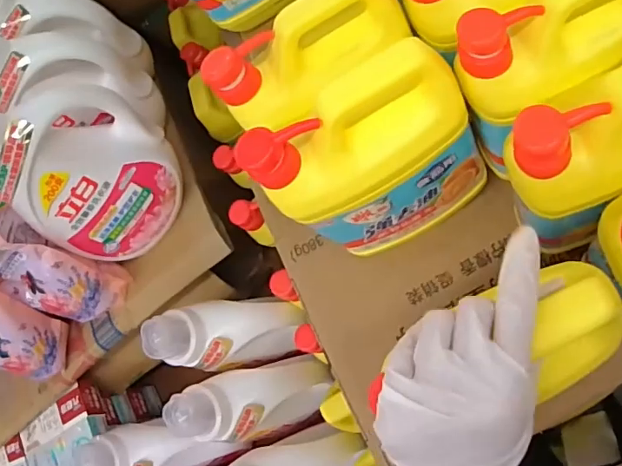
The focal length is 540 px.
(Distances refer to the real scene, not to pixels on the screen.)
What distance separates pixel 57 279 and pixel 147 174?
160 mm

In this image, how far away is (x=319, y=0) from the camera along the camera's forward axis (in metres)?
0.34

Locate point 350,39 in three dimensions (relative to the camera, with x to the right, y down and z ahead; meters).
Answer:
(0.023, -0.138, 0.362)

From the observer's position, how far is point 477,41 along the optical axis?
0.29 meters

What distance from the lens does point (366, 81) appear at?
304 millimetres

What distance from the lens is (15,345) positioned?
58.9cm

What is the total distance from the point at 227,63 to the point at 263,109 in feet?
0.15

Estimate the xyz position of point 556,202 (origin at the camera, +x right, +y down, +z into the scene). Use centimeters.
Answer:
(14.1, -2.0, 28.6)

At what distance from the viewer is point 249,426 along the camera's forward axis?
0.55m

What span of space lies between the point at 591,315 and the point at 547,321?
0.02 meters

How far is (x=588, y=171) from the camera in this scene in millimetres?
269

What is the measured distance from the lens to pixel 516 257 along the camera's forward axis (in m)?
0.24

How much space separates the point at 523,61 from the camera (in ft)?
0.99

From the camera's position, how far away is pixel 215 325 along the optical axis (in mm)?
572

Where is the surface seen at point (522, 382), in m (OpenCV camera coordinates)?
(0.090, 0.065, 0.212)
